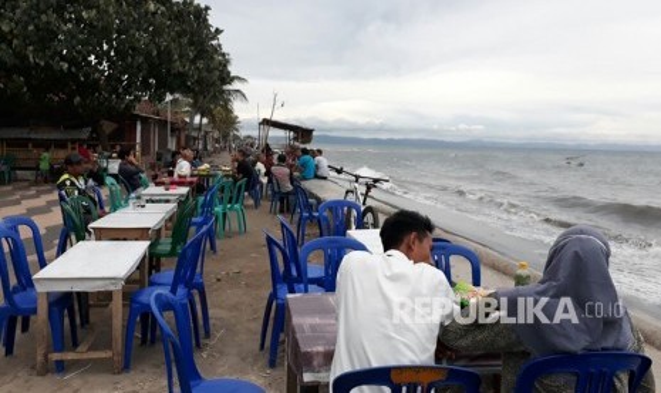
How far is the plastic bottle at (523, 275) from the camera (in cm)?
325.9
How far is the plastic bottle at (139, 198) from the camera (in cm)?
756.2
